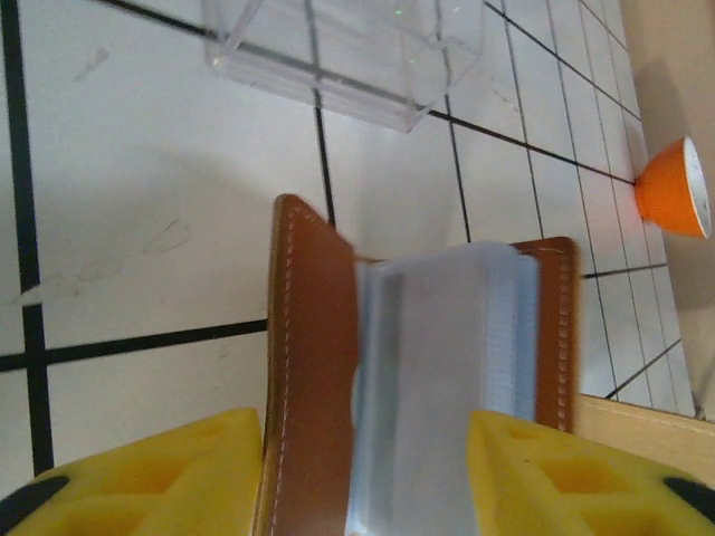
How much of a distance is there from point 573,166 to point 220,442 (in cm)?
39.5

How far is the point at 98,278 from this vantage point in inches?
4.54

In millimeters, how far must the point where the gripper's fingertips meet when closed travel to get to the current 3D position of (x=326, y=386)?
27

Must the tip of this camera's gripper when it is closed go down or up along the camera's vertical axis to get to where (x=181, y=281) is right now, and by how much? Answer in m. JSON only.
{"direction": "up", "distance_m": 0.031}

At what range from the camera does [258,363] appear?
0.144 metres

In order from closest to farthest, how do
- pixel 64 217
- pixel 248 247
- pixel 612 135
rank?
pixel 64 217, pixel 248 247, pixel 612 135

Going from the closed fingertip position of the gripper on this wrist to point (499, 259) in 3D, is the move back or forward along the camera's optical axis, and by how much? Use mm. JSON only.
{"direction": "forward", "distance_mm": 28}

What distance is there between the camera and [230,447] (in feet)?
0.246

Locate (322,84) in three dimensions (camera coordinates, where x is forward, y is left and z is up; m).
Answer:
(0.181, 0.014, 0.077)

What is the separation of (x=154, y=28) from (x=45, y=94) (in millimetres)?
41

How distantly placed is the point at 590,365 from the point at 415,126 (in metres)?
0.244

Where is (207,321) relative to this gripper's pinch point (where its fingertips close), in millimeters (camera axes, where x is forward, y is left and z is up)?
(41, 47, 19)

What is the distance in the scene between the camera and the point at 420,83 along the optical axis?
0.231m

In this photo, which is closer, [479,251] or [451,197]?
[479,251]

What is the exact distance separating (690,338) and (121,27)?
734 mm

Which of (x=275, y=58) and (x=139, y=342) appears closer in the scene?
(x=139, y=342)

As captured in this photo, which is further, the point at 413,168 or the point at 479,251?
the point at 413,168

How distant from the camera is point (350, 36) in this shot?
7.74 inches

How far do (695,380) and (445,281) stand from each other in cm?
66.7

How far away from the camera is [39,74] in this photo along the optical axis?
0.113 meters

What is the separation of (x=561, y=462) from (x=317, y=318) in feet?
0.215

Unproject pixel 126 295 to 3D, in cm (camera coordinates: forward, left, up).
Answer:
(11.9, 6.2, -0.7)

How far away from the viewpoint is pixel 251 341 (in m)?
0.144

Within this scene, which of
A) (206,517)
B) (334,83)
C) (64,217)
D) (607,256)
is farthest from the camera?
(607,256)

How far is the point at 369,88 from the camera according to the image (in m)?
0.201

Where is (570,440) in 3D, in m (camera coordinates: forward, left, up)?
(0.074, -0.036, -0.029)

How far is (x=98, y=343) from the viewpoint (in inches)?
4.45
